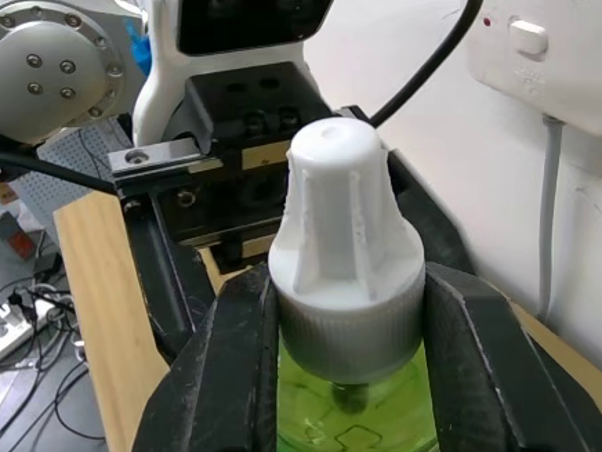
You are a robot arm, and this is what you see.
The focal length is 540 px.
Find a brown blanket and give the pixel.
Brown blanket not visible.

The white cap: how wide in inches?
1

